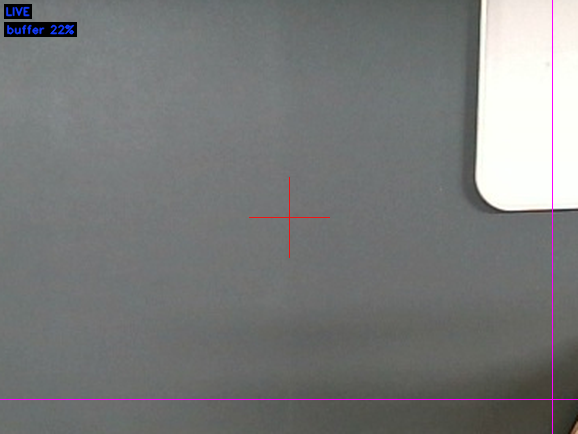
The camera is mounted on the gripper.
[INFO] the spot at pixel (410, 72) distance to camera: 0.609 m
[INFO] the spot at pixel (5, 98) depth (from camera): 0.563 m
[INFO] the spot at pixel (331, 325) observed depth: 0.622 m
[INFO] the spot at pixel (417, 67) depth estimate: 0.610 m
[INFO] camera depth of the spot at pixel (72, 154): 0.575 m
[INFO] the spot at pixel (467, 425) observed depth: 0.649 m
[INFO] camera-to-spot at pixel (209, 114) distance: 0.589 m
